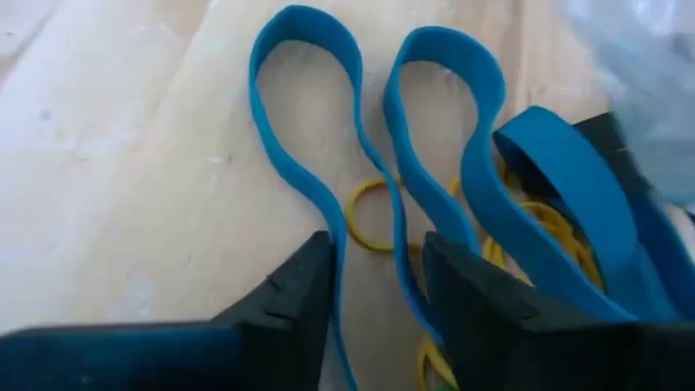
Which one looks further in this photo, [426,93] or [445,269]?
[426,93]

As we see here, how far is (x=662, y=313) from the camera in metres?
0.101

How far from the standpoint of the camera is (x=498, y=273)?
78 millimetres

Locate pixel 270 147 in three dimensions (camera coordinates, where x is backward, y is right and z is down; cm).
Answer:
(-10.4, -2.2, -1.4)

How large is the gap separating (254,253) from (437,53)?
0.297 ft

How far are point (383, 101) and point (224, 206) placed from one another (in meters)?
0.060

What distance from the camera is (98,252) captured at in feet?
0.285

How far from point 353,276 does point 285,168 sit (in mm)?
37

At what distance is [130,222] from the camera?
0.296 ft

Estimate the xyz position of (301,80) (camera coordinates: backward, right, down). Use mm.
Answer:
(-109, -14, -35)

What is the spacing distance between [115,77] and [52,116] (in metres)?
0.019

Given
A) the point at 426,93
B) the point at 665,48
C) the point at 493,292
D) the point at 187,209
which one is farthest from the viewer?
the point at 665,48

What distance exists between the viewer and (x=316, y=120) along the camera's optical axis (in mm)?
110

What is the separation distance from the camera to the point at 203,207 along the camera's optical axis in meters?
0.098

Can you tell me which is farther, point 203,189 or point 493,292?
point 203,189

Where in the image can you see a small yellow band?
(373, 217)

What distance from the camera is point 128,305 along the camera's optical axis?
8.5cm

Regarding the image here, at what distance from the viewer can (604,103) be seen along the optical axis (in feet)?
0.439
